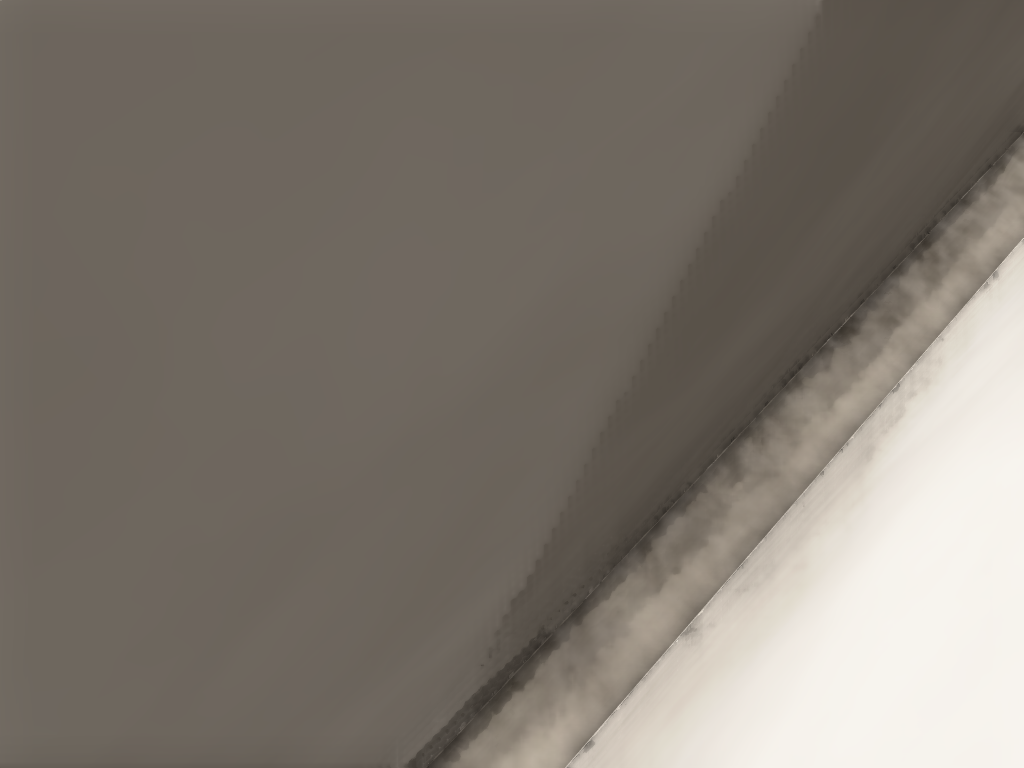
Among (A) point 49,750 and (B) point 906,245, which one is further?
(B) point 906,245

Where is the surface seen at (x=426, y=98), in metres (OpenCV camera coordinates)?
(-0.016, -0.053, 0.155)

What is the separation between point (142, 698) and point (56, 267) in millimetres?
174

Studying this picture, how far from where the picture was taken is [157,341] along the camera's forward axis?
0.474ft

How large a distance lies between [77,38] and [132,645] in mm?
168

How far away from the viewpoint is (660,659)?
1.336 m

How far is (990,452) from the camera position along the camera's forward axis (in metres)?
0.361

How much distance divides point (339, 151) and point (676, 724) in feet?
1.676

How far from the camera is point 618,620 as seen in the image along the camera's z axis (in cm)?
136.4

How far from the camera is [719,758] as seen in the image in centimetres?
35.6

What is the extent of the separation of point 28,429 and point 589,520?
0.639 metres

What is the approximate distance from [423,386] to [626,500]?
64.3cm

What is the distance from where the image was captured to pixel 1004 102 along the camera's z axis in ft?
3.446

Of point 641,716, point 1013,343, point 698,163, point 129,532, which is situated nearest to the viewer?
point 129,532

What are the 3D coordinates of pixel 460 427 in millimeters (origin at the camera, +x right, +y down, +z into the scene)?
(-18, 15, 299)

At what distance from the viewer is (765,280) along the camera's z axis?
587 millimetres

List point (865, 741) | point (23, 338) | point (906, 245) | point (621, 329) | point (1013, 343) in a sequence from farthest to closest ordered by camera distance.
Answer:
point (906, 245) > point (1013, 343) > point (621, 329) > point (865, 741) > point (23, 338)

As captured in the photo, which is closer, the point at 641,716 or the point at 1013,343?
the point at 1013,343

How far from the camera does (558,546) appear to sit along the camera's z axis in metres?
0.709

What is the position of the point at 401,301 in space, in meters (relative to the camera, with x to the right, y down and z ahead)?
(-0.026, -0.020, 0.202)

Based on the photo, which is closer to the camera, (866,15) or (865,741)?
(865,741)

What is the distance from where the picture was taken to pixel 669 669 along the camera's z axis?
100.0 cm

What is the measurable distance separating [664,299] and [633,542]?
3.306 ft
